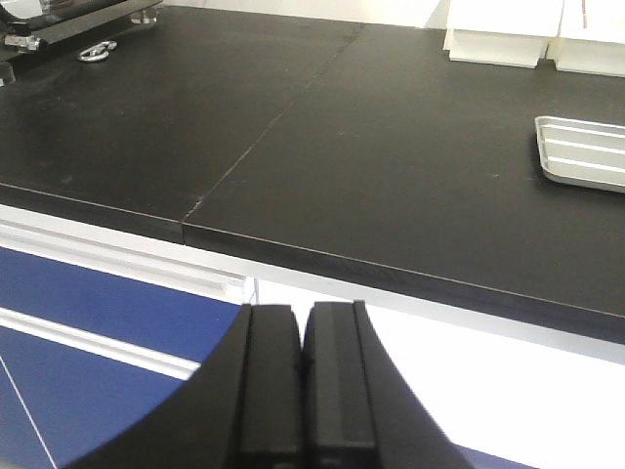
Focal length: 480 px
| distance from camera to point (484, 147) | 52 cm |
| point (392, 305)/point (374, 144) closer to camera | Point (392, 305) |
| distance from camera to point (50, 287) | 56 cm |
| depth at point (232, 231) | 40 cm |
